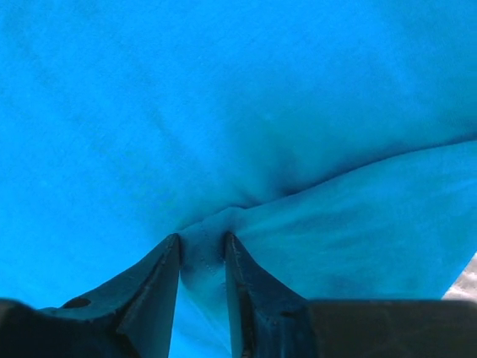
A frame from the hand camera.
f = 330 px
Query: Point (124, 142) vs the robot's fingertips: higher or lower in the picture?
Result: Higher.
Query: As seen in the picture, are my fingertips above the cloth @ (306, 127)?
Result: No.
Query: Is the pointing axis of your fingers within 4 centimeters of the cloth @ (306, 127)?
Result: No.
